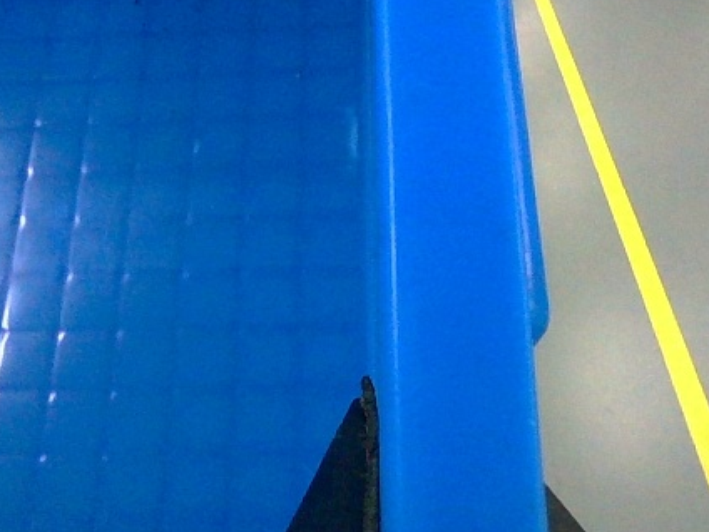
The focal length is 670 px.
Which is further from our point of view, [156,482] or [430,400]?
[156,482]

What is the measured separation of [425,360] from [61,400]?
7.70 inches

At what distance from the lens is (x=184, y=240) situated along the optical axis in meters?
0.246

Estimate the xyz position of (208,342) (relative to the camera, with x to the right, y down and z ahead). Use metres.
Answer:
(-0.051, 0.026, 0.233)

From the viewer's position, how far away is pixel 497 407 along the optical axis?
68mm

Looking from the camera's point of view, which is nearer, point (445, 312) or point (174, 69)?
point (445, 312)

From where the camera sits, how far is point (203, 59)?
26.9cm

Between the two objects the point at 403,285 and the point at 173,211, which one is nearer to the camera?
the point at 403,285

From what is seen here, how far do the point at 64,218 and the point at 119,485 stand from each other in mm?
100

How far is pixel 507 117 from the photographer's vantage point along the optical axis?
7.6 centimetres

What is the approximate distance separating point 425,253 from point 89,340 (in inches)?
7.65

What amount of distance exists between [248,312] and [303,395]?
0.116 ft

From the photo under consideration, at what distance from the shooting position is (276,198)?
0.822ft

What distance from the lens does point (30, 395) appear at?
0.753 ft

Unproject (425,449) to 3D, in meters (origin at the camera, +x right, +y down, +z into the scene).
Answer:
(0.007, 0.018, 0.068)

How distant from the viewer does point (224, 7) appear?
10.89 inches

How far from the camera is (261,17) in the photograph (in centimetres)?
27.5

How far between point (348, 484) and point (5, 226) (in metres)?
0.225

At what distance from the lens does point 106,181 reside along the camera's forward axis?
25.3 cm

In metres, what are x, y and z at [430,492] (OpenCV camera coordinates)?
(0.008, 0.023, 0.067)

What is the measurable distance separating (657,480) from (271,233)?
1115 millimetres
